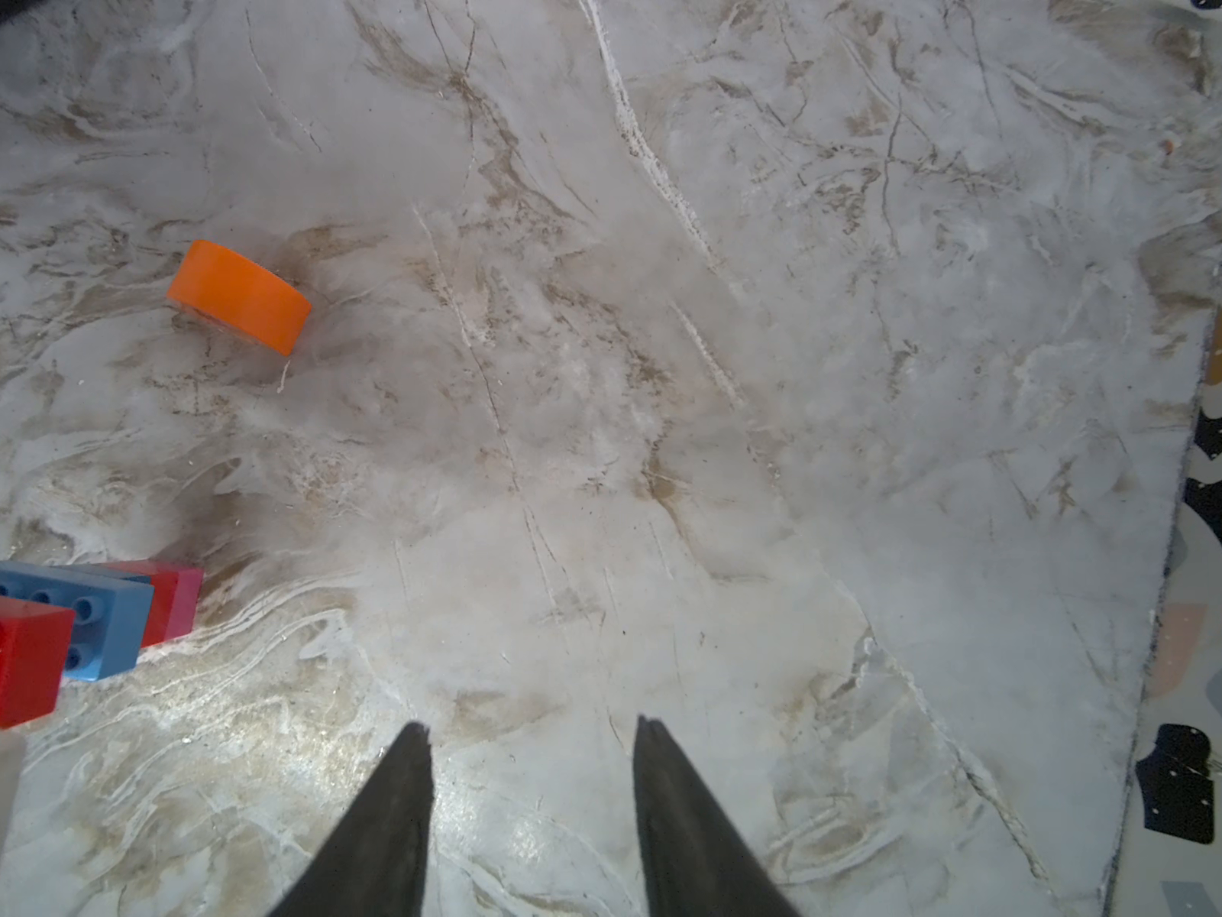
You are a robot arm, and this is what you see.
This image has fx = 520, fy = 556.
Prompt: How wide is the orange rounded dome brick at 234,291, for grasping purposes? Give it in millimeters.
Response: Approx. 32mm.

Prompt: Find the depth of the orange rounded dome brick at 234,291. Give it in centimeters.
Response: Approx. 25.6cm.

